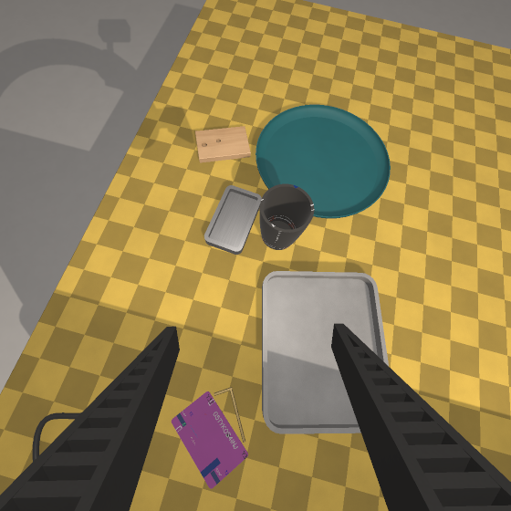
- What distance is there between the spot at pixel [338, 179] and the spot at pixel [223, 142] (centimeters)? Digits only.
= 19.9
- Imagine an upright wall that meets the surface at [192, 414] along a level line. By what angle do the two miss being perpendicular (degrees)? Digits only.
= 0
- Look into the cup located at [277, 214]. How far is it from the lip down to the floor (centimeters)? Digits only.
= 8.2
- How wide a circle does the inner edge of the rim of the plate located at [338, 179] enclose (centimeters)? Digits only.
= 21.9
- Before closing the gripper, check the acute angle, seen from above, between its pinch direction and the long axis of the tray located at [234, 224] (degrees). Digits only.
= 69
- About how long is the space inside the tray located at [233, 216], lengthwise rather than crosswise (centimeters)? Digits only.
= 8.8
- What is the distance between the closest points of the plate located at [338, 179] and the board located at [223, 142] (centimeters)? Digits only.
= 0.9
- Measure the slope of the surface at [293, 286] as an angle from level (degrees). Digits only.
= 0
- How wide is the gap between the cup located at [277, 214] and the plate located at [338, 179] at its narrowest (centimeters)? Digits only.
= 1.5
